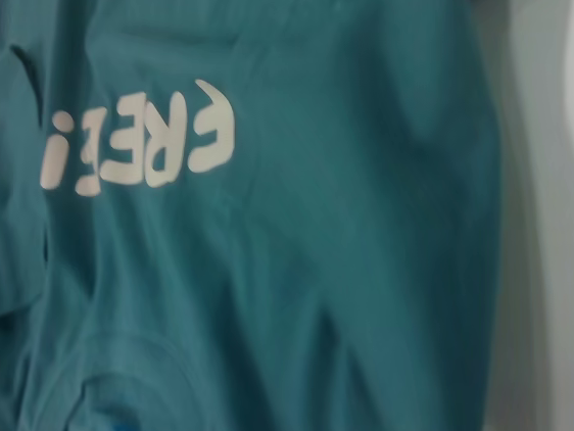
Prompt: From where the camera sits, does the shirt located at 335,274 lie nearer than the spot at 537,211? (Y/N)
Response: N

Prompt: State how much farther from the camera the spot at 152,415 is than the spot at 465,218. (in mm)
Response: 116 mm

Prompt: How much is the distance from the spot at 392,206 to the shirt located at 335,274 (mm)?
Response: 36 mm

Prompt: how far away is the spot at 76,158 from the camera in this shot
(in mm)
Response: 399 mm

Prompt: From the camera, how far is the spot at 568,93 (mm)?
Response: 195 mm

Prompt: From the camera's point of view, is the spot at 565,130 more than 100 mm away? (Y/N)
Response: Y

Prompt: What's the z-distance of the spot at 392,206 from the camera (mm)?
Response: 216 mm

